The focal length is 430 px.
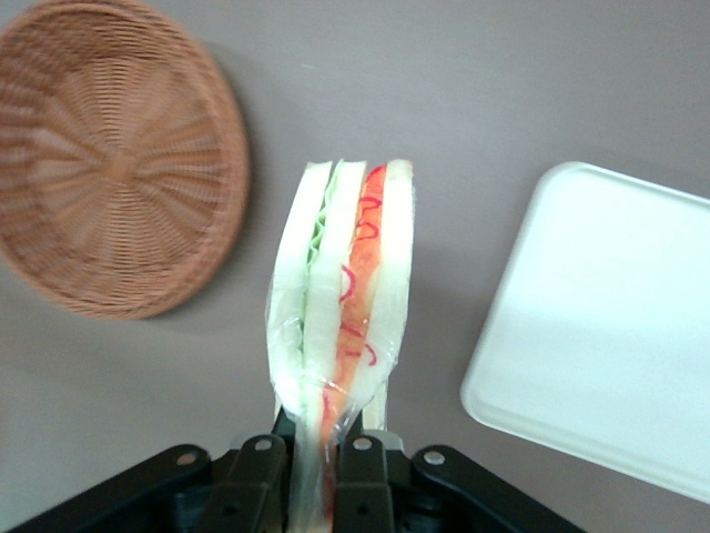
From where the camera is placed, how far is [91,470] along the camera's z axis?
520mm

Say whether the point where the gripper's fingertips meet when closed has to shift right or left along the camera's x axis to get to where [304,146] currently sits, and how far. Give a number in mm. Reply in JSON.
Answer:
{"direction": "left", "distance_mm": 40}

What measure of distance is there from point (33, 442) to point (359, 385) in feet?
1.908

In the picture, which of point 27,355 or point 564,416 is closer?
point 564,416

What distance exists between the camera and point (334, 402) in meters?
0.133

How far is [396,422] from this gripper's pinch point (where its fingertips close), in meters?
0.310

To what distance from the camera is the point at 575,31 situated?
0.367 metres

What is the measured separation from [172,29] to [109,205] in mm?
188

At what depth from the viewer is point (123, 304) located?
41.9cm

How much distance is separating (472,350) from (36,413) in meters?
0.519

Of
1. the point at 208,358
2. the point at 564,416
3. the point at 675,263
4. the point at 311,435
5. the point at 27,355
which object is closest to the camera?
the point at 311,435

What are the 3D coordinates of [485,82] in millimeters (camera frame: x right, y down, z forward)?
(114, -170, 384)

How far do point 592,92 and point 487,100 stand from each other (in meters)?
0.089

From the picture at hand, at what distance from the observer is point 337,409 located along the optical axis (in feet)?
0.435

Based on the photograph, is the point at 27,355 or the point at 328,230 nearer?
the point at 328,230

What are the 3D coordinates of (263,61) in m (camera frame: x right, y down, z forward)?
(-0.090, -0.201, 0.408)

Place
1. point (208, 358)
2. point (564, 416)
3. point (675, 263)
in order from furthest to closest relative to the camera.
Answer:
1. point (208, 358)
2. point (564, 416)
3. point (675, 263)

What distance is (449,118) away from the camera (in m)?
0.394

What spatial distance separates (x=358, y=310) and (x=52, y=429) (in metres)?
0.553

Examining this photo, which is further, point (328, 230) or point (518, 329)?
point (518, 329)

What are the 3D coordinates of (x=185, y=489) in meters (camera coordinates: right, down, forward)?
(-0.041, 0.052, 0.102)

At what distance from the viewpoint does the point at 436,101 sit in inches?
15.47

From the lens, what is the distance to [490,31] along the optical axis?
377 mm

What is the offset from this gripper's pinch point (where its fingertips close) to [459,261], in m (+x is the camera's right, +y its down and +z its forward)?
(0.110, -0.063, 0.251)

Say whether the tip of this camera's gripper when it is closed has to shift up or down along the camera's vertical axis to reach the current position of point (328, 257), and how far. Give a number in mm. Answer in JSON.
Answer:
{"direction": "up", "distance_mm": 58}

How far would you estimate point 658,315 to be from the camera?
0.395 meters

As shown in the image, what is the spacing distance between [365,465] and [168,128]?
412 mm
